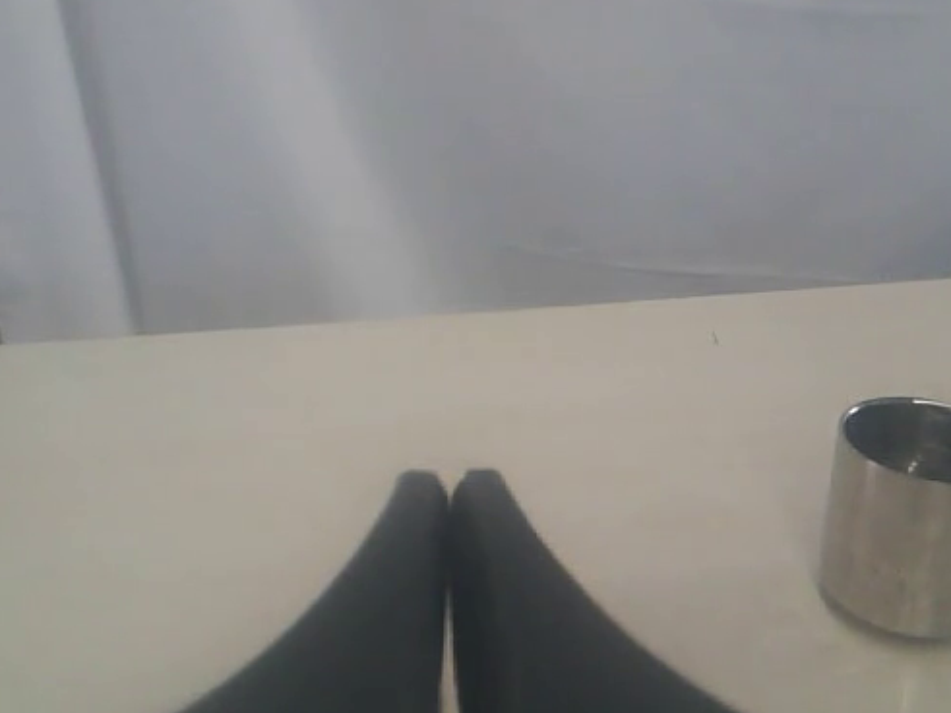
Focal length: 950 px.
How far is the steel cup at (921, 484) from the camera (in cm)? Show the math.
Real size ≈ 10.8 cm
Edge pixels: (887, 632), (940, 404)
Size in the image = √((940 − 887)² + (632 − 404)²) = 234 px
Distance = focal length × real size / size in the image = 950 × 10.8 / 234 = 43.8 cm
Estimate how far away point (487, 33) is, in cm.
81.8
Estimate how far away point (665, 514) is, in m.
0.532
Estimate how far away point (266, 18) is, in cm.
79.2
